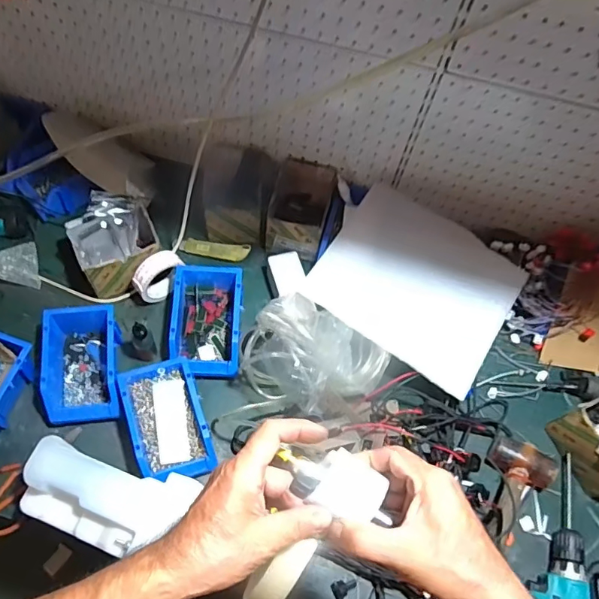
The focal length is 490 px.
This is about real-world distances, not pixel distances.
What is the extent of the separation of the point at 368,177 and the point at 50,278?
0.618 metres

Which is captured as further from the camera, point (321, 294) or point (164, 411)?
point (321, 294)

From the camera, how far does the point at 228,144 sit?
3.183 feet

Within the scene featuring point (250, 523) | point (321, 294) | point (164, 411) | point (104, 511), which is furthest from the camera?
point (321, 294)

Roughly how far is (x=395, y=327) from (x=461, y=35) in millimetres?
404

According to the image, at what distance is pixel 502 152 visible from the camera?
859 mm

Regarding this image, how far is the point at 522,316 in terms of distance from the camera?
0.928 m

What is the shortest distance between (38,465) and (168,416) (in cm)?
20.0

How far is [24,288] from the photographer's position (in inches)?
35.35

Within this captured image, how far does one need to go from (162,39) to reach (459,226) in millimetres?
593

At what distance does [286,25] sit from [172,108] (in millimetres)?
277

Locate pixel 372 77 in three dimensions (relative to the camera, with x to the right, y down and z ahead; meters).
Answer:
(0.102, -0.317, 0.808)

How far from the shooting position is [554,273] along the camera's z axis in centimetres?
93.7

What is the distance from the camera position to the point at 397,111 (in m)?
0.842

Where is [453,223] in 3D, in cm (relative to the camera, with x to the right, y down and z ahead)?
(27.9, -12.8, 96.8)

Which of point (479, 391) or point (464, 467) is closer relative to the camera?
point (464, 467)

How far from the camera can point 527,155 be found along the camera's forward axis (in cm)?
85.4

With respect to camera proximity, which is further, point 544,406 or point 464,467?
point 544,406

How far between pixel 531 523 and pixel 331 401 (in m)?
0.372

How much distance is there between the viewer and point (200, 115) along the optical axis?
36.89 inches

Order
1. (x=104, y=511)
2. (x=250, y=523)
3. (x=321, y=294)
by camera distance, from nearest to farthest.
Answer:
(x=250, y=523), (x=104, y=511), (x=321, y=294)

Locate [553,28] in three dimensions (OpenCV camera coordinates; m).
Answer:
(0.308, -0.323, 0.701)

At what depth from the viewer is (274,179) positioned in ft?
3.115
